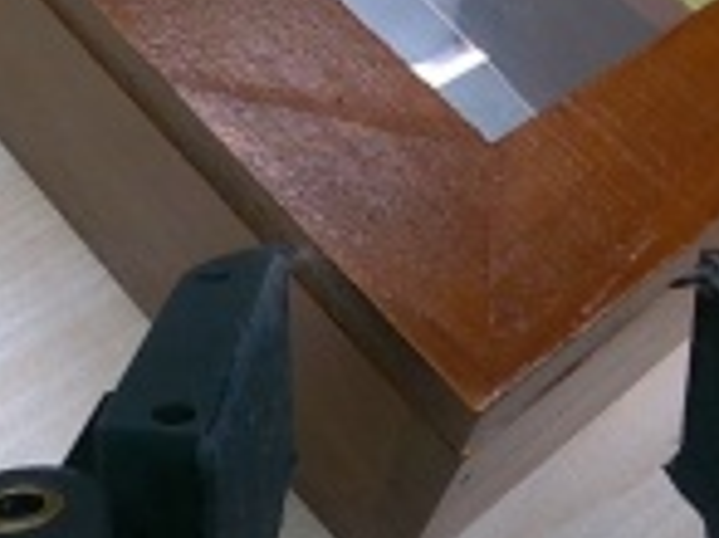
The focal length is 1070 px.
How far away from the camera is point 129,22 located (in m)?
0.118

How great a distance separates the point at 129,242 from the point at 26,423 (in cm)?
3.0

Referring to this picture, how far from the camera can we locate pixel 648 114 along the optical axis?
0.119 meters

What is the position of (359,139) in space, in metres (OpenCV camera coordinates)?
(0.000, -0.013, 0.109)

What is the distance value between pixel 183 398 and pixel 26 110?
0.097 metres

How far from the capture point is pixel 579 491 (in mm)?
158

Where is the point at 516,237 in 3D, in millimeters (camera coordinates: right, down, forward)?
(16, -3, 109)

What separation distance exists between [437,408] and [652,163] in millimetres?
37

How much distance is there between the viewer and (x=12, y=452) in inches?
5.95

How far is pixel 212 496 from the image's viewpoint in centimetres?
7.2

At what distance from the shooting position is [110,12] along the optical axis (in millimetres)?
119

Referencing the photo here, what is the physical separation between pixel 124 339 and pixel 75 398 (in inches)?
0.46

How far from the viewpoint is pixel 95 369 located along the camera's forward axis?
159mm

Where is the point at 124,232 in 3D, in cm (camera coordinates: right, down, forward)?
(-3.2, -0.5, 14.8)

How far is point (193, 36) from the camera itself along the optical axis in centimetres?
11.8

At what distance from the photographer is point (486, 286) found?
4.17 inches

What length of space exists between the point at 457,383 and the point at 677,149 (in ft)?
0.128

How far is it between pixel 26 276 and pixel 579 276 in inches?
3.72
